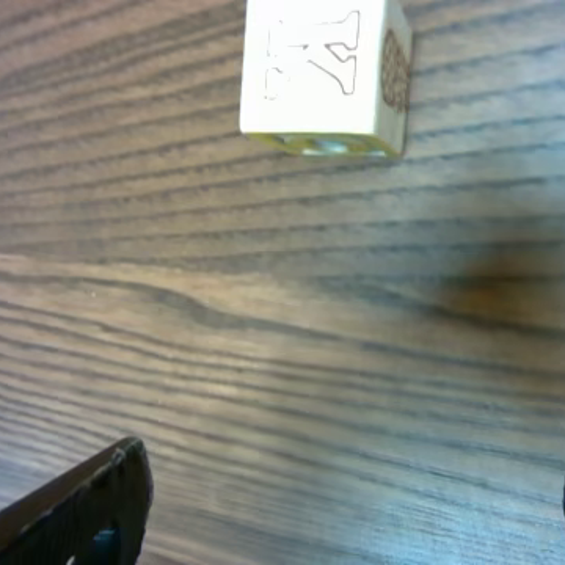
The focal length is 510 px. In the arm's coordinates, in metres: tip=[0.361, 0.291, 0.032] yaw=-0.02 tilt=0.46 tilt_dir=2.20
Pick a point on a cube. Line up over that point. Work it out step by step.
Cube: pixel (325, 79)
Going straight down, the gripper lands at: (398, 406)
Error right in the image: about -0.009 m
Error up in the image: about 0.074 m
Image right, in the arm's axes = (cos(yaw), sin(yaw)) = (cos(-0.02), sin(-0.02)) = (1.000, -0.020)
Image up, in the arm's axes = (-sin(yaw), cos(yaw)) = (0.020, 1.000)
Move = error right * image right + error up * image up = -0.009 * (1.000, -0.020) + 0.074 * (0.020, 1.000) = (-0.008, 0.074) m
New position = tip + move = (0.361, 0.291) + (-0.008, 0.074) = (0.353, 0.365) m
Length of the move = sqrt((-0.008)^2 + 0.074^2) = 0.074 m
Lined up before the move (within 0.02 m)? 0.074 >= 0.02, so no
